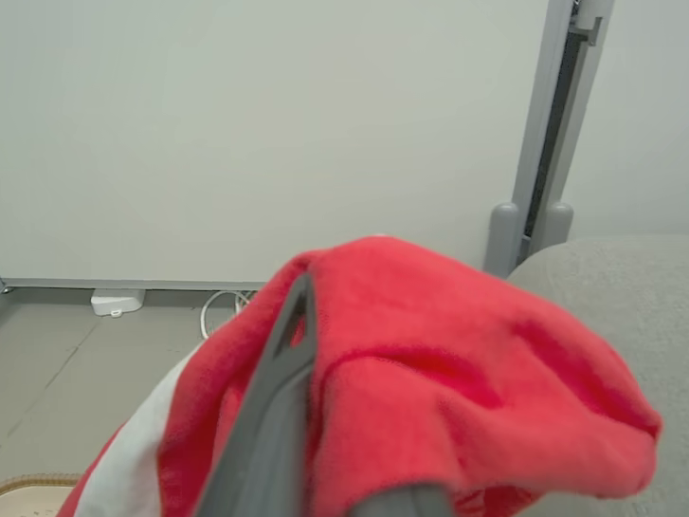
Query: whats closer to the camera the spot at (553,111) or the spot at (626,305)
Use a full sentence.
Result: Between the spot at (553,111) and the spot at (626,305), the lens is nearest to the spot at (626,305).
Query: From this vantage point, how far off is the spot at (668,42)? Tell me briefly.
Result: The spot at (668,42) is at a depth of 0.570 metres.
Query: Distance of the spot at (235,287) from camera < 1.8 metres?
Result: Yes
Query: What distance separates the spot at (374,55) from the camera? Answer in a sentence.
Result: The distance between the camera and the spot at (374,55) comes out to 0.606 metres.
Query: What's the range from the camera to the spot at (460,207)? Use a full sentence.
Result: Looking through the camera, the spot at (460,207) is about 0.723 metres away.
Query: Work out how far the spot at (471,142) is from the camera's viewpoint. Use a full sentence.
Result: The spot at (471,142) has a depth from the camera of 0.664 metres.
